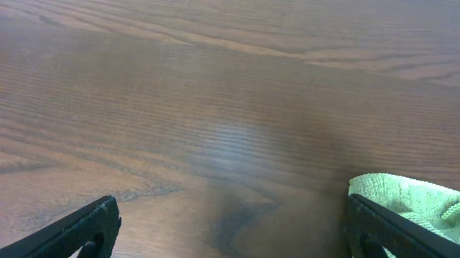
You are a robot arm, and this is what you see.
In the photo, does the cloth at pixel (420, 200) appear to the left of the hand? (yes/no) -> no
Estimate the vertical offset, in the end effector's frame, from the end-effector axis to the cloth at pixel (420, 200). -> 5.9 centimetres down
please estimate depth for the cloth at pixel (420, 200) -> 18.6 centimetres
